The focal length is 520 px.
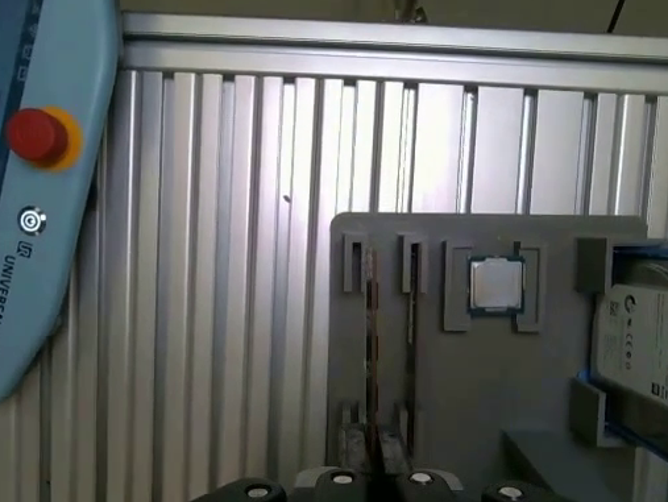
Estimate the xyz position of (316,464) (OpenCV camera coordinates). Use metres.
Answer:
(-0.012, 0.144, 0.344)

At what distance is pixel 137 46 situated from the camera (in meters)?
0.344

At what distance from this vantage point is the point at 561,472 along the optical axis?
0.904 ft

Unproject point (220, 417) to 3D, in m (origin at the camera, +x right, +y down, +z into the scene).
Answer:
(-0.077, 0.112, 0.346)

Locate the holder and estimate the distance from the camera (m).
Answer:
[542,378], 0.337 m

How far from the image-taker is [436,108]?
0.343 meters

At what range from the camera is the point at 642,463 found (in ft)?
1.128

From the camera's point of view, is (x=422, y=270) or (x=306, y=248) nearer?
(x=422, y=270)

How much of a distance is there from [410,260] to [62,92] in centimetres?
22.4

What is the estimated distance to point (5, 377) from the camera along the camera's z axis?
31.0 cm

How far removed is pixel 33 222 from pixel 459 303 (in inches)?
10.27

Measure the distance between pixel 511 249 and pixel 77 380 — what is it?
30.3 centimetres

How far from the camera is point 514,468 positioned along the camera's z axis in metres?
0.338

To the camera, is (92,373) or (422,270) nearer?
(422,270)

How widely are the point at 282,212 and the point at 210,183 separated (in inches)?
2.02

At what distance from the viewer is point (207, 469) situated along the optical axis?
34.6 centimetres

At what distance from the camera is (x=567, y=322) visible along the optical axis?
336mm
